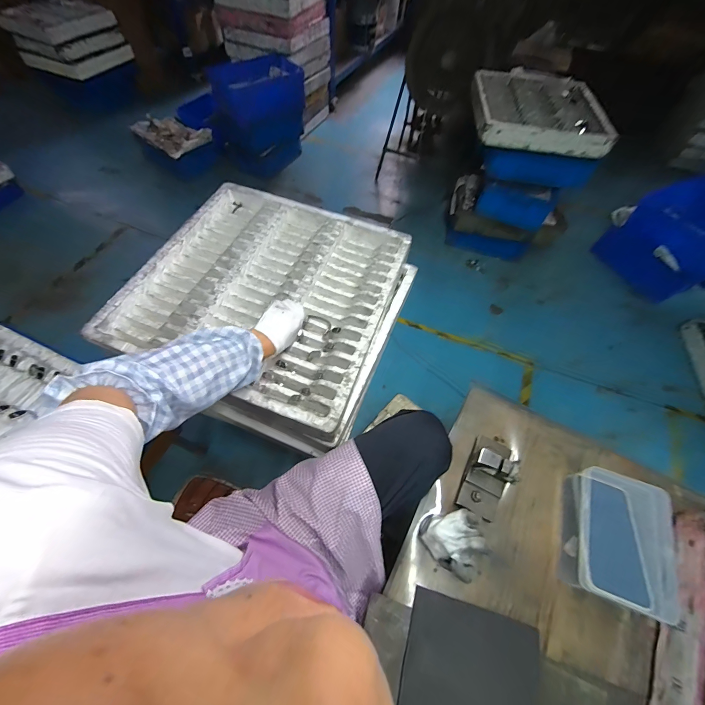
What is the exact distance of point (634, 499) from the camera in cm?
50.9

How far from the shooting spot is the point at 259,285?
0.770 metres

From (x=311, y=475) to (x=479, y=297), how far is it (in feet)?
5.359

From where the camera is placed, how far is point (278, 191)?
2.478 m

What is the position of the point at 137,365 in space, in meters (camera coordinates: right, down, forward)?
(-0.255, 0.016, 0.374)

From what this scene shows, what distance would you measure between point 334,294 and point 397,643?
636 millimetres

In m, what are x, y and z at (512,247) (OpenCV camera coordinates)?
(0.951, -0.624, 1.879)

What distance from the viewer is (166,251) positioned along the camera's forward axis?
2.467 ft

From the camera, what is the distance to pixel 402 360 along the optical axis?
5.362 ft

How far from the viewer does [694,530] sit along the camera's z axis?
500 mm

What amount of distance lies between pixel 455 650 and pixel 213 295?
2.462 feet

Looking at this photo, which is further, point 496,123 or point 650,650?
point 496,123

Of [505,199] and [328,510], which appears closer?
[328,510]

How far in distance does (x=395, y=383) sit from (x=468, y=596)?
1.122 m

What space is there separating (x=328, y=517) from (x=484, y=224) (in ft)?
6.350

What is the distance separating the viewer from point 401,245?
793 mm

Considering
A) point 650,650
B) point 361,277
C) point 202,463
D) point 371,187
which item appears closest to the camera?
point 650,650

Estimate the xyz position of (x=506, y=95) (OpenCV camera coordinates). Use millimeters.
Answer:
(760, -1265, 1554)

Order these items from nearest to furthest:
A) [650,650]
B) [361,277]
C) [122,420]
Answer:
[122,420]
[650,650]
[361,277]

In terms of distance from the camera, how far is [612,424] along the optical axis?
5.197 feet

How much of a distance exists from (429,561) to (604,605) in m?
0.291

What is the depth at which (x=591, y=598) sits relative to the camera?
50.7cm

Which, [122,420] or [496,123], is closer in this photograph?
[122,420]
